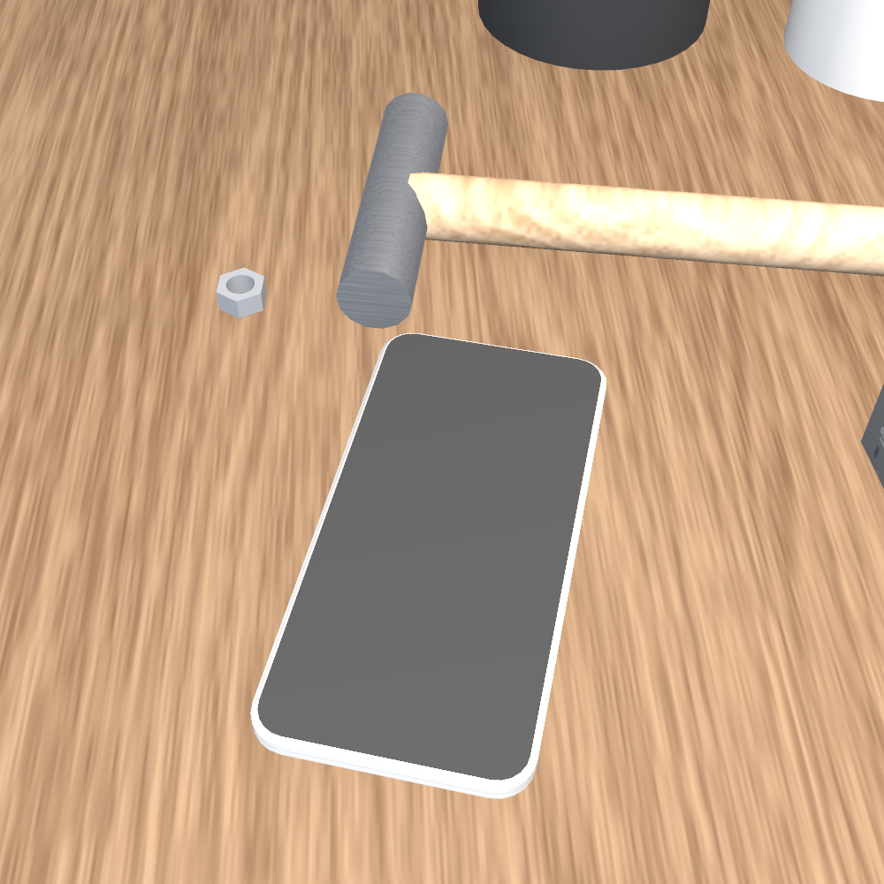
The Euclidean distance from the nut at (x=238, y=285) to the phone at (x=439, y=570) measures 15.0cm.
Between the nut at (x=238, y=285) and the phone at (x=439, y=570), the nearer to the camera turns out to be the phone.
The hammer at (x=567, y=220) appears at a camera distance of 44.6cm.
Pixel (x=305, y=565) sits 35.7cm from the camera.
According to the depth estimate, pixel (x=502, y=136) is 51.5cm from the camera.
